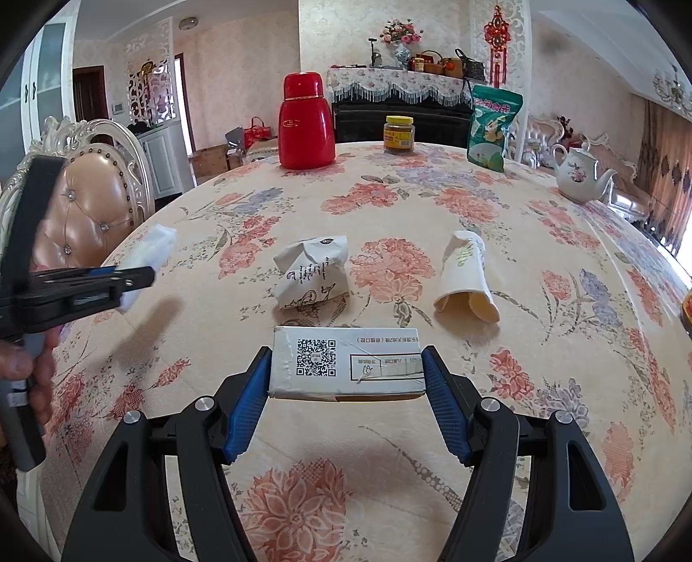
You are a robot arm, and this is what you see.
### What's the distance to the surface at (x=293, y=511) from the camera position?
Looks like 0.110 metres.

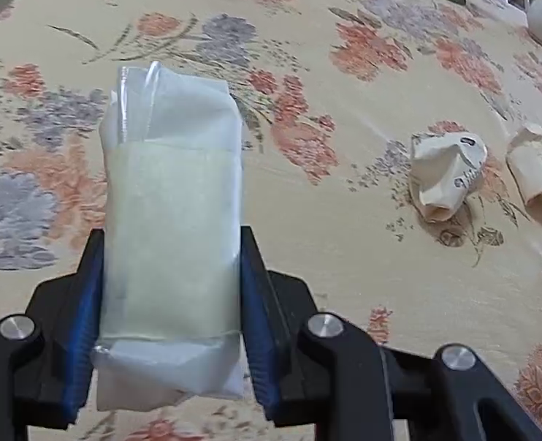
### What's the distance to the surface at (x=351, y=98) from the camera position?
Looks like 0.436 metres.

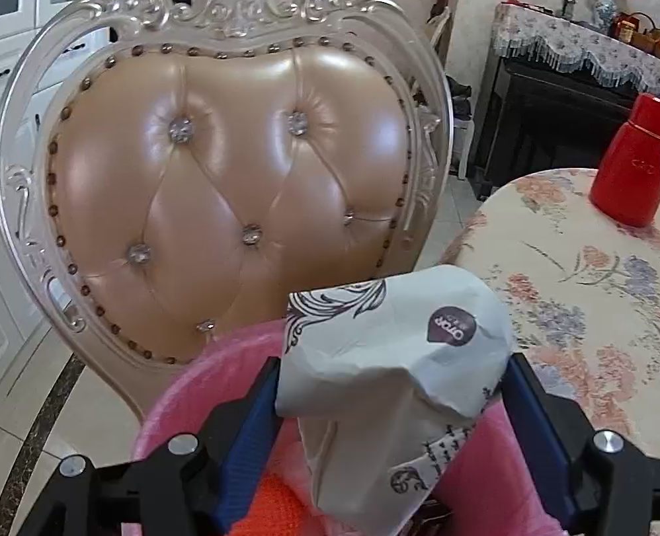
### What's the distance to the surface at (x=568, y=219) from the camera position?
Looks like 0.567 metres.

